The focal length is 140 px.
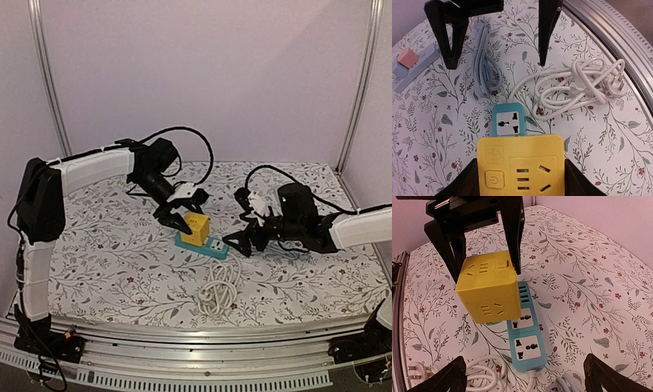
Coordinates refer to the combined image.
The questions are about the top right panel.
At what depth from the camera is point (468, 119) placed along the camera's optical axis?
24.3 cm

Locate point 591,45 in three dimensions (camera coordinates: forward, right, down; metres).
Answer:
(0.263, 0.152, -0.109)

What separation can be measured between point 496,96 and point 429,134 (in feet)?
0.551

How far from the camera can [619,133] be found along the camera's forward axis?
19.8 centimetres

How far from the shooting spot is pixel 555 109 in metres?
0.216

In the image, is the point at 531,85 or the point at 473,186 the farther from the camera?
the point at 531,85

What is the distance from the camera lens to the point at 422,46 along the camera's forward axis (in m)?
0.343

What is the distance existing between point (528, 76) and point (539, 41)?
5.81 inches

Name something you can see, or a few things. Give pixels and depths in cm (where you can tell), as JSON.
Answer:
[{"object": "pink switch", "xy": [408, 57], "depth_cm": 25.5}, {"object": "grey cable", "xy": [483, 65]}]

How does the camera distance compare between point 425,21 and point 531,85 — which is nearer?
point 531,85

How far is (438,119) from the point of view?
251mm

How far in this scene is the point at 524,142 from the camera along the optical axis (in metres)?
0.085

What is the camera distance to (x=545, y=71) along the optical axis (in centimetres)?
25.5

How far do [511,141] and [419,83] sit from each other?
336 millimetres

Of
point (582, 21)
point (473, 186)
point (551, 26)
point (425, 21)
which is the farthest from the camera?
point (425, 21)

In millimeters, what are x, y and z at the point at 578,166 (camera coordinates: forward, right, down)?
(191, 93, 113)

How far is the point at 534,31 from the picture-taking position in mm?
294

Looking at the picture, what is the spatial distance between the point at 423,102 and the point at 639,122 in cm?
46.2
